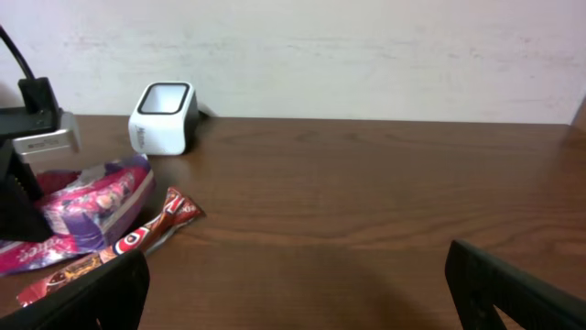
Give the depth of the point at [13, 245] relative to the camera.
approximately 10.8 inches
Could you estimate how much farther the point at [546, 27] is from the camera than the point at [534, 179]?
approximately 3.2 inches
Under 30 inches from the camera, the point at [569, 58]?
yep
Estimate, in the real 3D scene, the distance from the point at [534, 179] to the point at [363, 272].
approximately 13.0 inches
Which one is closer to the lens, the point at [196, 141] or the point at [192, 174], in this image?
the point at [192, 174]
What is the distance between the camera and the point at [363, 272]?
approximately 11.4 inches
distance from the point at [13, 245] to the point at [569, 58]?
approximately 33.5 inches
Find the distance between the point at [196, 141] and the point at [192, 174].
approximately 4.1 inches
